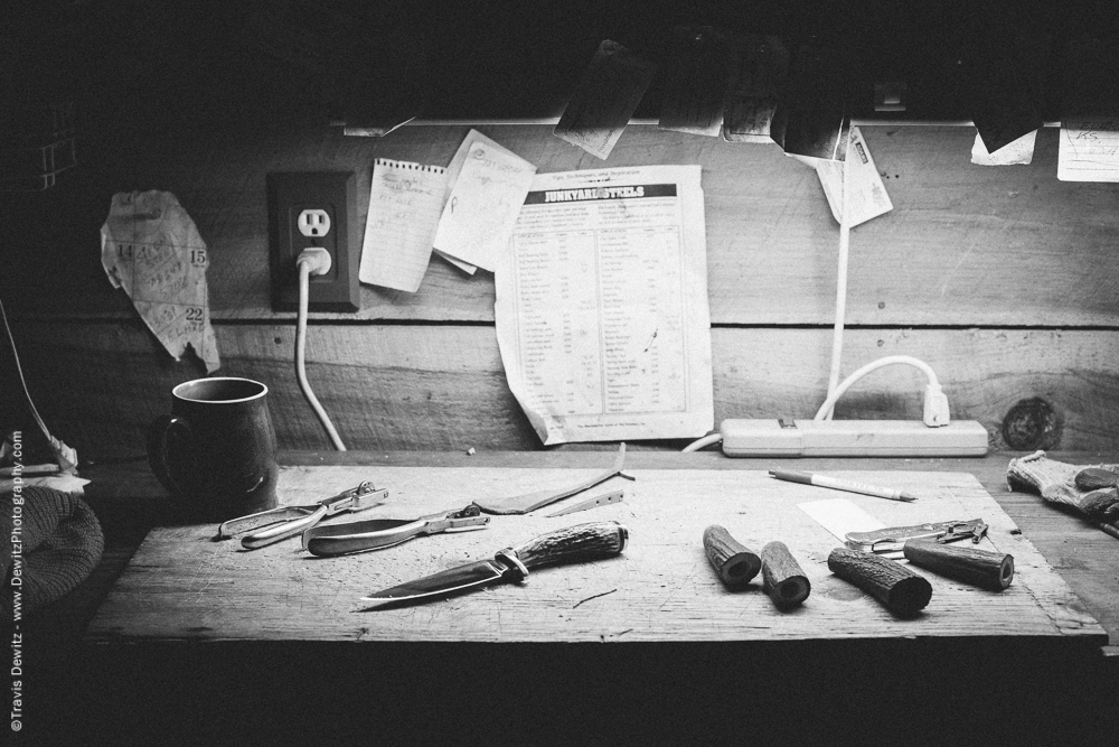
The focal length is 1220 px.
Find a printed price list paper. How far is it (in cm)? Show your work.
Position in the image: (609, 305)
Edges: (609, 170), (609, 439)
Size in the image = 439 - 170 = 269 px
True size ≈ 26.4 cm
Depth = focal length * true size / size in the image = 1220 * 26.4 / 269 = 119.7 cm
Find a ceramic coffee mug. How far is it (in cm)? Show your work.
Position in the image: (216, 448)
Edges: (208, 379), (225, 520)
Size in the image = sqrt((225 - 208)^2 + (520 - 379)^2) = 142 px
True size ≈ 11.7 cm
Depth = focal length * true size / size in the image = 1220 * 11.7 / 142 = 100.5 cm
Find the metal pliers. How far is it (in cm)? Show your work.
Position in the image: (388, 532)
Edges: (303, 543), (487, 516)
Size in the image = sqrt((487 - 303)^2 + (543 - 516)^2) = 186 px
True size ≈ 15.0 cm
Depth = focal length * true size / size in the image = 1220 * 15.0 / 186 = 98.4 cm
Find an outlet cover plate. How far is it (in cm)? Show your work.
Position in the image: (295, 240)
Edges: (308, 171), (320, 310)
Size in the image = sqrt((320 - 308)^2 + (310 - 171)^2) = 140 px
True size ≈ 13.5 cm
Depth = focal length * true size / size in the image = 1220 * 13.5 / 140 = 117.6 cm
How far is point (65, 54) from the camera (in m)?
1.11
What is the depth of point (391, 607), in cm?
89.9
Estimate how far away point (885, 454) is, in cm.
117.8
